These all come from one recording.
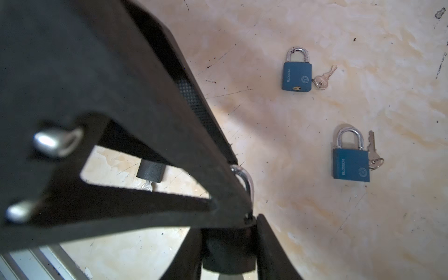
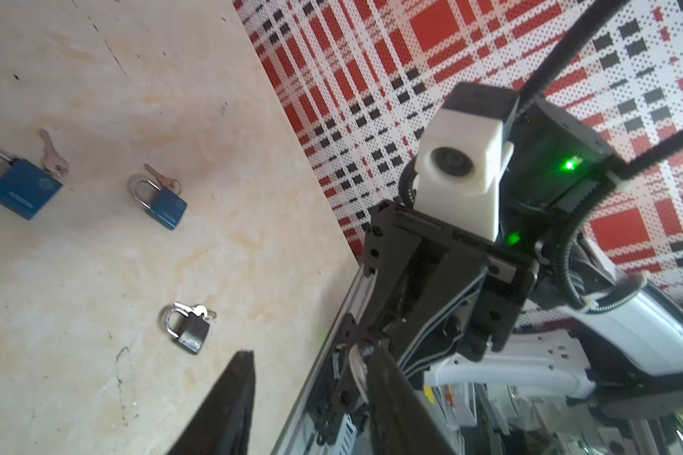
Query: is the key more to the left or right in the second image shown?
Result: left
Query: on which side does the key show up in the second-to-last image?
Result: right
